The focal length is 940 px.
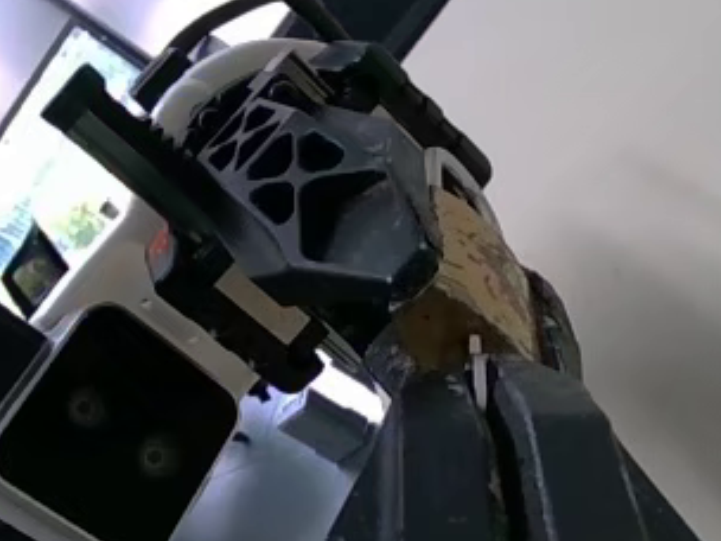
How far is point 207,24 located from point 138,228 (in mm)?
67

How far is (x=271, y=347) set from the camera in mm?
203

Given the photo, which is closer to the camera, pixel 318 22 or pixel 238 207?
pixel 238 207

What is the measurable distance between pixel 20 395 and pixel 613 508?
133mm

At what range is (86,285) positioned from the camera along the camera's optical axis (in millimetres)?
199

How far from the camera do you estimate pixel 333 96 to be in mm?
180

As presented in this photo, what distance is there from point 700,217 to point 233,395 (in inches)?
7.97

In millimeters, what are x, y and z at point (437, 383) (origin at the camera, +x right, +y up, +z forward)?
(7, -10, 83)

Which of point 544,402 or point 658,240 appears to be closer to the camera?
point 544,402

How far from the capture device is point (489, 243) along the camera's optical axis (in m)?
0.137

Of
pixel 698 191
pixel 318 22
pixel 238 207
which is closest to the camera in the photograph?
pixel 238 207

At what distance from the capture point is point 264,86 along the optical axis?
0.164m

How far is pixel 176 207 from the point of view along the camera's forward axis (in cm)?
15.6

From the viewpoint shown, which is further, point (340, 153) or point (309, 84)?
point (309, 84)

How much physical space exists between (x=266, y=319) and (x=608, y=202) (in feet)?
0.763

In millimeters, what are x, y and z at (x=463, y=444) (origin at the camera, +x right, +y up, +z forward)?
(8, -14, 73)

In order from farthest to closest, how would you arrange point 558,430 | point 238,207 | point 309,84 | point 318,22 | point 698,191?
1. point 698,191
2. point 318,22
3. point 309,84
4. point 238,207
5. point 558,430

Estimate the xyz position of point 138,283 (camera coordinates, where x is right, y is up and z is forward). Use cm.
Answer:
(-4.7, -0.3, 19.9)

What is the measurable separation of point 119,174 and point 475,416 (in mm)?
94

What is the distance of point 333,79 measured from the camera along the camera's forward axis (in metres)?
0.184

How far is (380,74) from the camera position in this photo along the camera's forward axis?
0.602ft

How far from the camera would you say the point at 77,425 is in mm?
180
